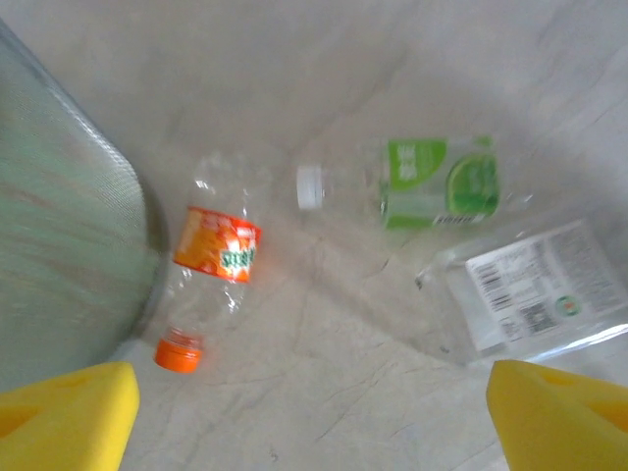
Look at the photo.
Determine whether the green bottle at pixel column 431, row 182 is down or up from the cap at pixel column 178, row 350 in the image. up
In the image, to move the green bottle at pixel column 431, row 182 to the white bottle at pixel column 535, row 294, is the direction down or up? down
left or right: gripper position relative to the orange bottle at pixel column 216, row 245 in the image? right
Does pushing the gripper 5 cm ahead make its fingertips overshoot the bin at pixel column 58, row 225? Nope.
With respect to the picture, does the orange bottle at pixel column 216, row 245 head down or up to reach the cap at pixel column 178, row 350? down
